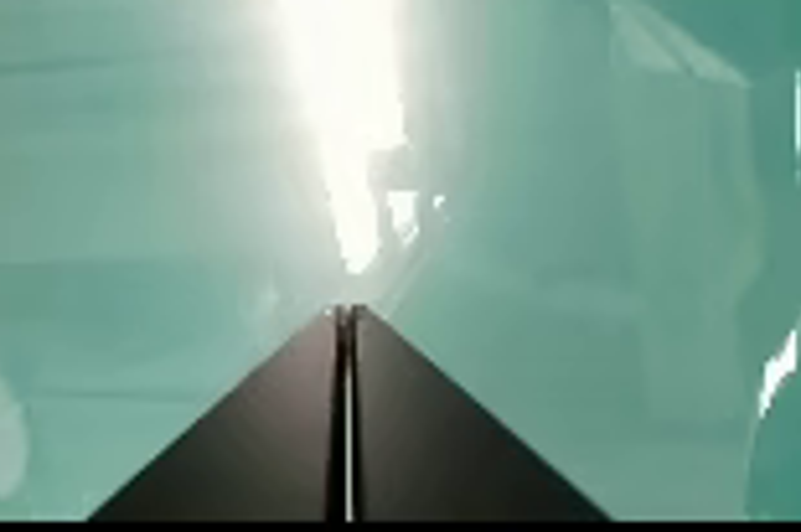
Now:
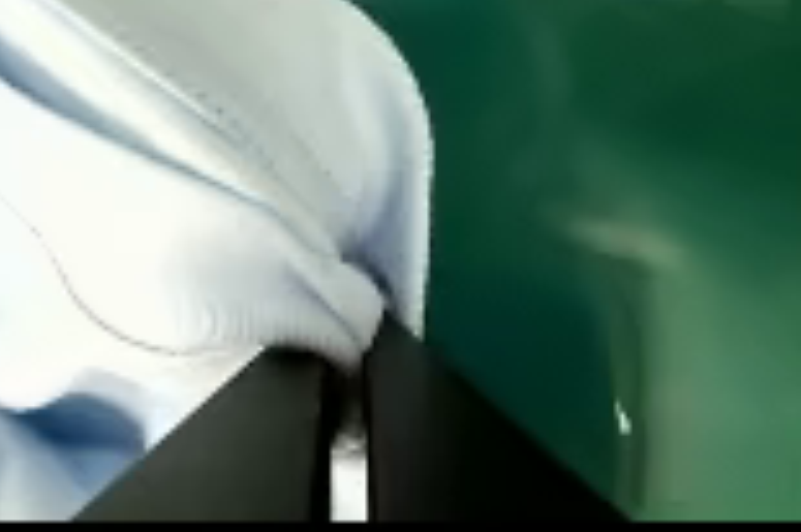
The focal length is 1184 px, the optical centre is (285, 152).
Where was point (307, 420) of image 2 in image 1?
on the gripper
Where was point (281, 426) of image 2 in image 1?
on the gripper
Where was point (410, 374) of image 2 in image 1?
on the gripper
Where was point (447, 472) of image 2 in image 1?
on the gripper
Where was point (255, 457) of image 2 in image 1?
on the gripper
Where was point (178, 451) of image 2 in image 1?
on the gripper
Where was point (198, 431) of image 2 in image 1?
on the gripper
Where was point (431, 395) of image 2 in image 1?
on the gripper
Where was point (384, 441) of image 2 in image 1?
on the gripper
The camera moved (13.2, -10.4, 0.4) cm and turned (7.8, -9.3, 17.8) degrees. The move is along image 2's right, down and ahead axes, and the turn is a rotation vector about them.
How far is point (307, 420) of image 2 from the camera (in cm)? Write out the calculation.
In image 1: it moves with the camera, so can't triangulate
Depth by eye ≈ 12.6 cm
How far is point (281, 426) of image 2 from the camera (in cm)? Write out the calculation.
In image 1: it moves with the camera, so can't triangulate
Depth by eye ≈ 12.4 cm
